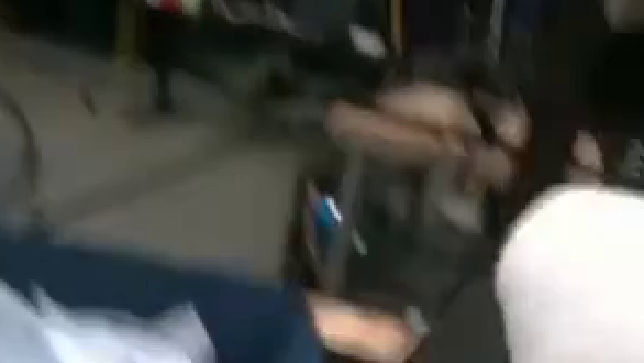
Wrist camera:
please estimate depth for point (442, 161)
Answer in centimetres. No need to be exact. 177 centimetres
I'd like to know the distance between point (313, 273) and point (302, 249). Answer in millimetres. 112 millimetres
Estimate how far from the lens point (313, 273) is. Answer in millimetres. 2319 millimetres
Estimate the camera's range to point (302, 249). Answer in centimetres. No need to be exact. 240 centimetres
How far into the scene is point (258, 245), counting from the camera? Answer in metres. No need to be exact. 2.84 metres
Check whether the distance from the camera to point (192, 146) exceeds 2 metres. yes
